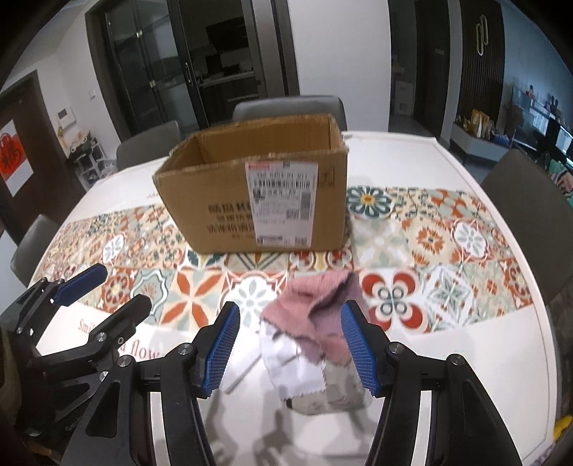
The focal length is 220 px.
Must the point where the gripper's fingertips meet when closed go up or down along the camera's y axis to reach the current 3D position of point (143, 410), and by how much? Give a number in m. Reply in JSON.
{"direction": "down", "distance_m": 0.023}

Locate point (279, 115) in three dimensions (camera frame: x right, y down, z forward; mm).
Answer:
(-33, -406, 599)

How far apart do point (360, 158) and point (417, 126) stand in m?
2.91

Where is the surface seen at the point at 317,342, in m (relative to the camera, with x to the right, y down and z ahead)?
(0.027, 0.095, 0.204)

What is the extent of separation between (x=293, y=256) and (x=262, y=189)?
0.12 m

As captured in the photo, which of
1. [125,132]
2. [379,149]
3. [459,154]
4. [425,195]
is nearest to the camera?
[425,195]

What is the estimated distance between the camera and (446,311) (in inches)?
8.74

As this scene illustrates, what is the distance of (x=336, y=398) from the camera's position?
0.17 m

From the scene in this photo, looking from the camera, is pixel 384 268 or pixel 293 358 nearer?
pixel 293 358

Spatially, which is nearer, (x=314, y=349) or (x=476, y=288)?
(x=314, y=349)

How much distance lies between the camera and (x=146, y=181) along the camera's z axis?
56.3 centimetres

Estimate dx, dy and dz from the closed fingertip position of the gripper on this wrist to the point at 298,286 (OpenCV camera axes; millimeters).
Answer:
(8, 7, 110)

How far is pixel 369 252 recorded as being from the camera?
29.9cm

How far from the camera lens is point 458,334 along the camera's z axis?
7.83 inches

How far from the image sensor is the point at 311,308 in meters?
0.21

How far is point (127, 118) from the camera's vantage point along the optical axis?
125.9 centimetres

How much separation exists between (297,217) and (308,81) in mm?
1259

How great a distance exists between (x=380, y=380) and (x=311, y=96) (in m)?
0.72

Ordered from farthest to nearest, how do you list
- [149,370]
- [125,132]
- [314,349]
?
[125,132] → [314,349] → [149,370]

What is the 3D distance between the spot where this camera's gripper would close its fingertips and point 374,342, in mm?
60

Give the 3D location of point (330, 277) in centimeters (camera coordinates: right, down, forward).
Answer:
(4.1, 3.1, 22.1)

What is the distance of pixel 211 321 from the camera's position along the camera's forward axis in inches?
10.16

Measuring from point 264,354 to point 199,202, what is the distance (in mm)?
189

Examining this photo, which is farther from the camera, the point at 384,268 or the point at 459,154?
the point at 459,154

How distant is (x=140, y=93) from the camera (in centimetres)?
111.7

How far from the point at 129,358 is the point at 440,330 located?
293mm

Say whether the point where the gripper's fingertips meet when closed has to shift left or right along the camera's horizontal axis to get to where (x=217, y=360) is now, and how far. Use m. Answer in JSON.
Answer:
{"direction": "left", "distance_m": 0.031}
